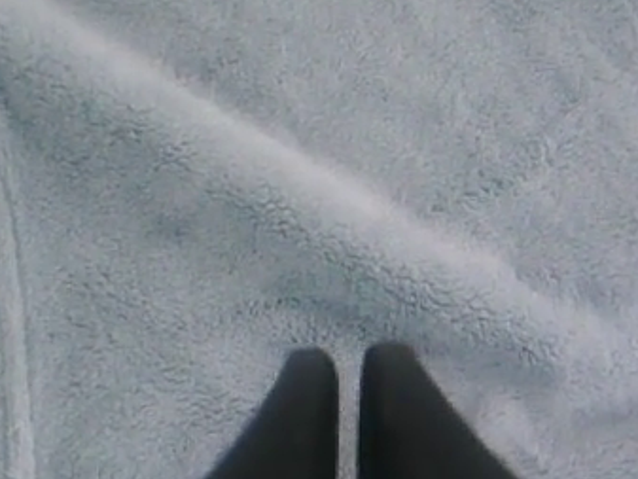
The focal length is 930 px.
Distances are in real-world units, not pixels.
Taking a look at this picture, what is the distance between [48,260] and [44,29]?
67 mm

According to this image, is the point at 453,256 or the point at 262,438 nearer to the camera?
the point at 262,438

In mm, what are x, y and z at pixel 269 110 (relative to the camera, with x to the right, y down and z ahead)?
(-14, -37, 265)

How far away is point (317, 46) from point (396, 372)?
0.175 metres

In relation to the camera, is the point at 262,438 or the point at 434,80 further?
the point at 434,80

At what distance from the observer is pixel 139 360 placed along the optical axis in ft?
0.834

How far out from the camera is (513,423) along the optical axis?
25.3cm

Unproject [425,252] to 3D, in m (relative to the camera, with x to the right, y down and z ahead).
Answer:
(0.030, 0.004, 0.258)

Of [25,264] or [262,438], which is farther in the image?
[25,264]

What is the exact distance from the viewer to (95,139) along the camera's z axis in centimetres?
26.3

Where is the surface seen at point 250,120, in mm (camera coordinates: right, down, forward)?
(-19, -34, 264)

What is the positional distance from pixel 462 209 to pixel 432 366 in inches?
1.75

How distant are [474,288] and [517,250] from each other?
1.7cm

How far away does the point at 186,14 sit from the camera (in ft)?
0.882

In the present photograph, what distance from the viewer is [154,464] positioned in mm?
251

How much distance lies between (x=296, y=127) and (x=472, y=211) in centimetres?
5.5

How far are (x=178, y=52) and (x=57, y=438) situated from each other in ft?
0.364

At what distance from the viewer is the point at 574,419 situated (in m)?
0.253

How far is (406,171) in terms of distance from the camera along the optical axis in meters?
0.262

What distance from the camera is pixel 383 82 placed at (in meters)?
0.266

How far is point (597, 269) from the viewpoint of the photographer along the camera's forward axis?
0.259m
